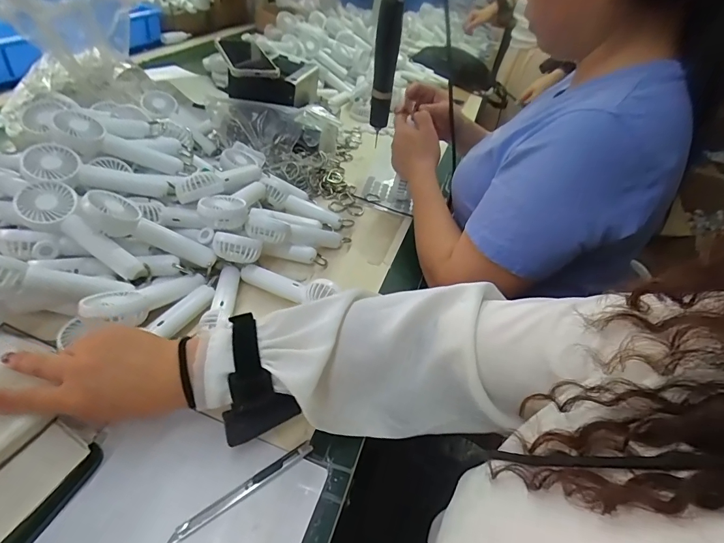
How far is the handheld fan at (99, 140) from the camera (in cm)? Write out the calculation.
Edges: (52, 117), (176, 174)
Real size ≈ 17.7 cm
Size in pixels = sqrt((176 - 52)^2 + (174 - 117)^2) = 136 px
Focal length ≈ 400 px
Distance = focal length * real size / size in pixels = 400 * 17.7 / 136 = 52.1 cm
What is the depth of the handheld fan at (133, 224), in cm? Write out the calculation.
Edges: (81, 198), (213, 264)
Real size ≈ 17.5 cm
Size in pixels = sqrt((213 - 81)^2 + (264 - 198)^2) = 148 px
Distance = focal length * real size / size in pixels = 400 * 17.5 / 148 = 47.3 cm
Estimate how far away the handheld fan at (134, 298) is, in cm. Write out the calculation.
Edges: (77, 310), (205, 283)
Real size ≈ 14.3 cm
Size in pixels = sqrt((205 - 77)^2 + (310 - 283)^2) = 131 px
Distance = focal length * real size / size in pixels = 400 * 14.3 / 131 = 43.7 cm
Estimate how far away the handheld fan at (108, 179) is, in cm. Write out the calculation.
Edges: (20, 159), (181, 180)
Real size ≈ 20.2 cm
Size in pixels = sqrt((181 - 20)^2 + (180 - 159)^2) = 162 px
Distance = focal length * real size / size in pixels = 400 * 20.2 / 162 = 49.9 cm
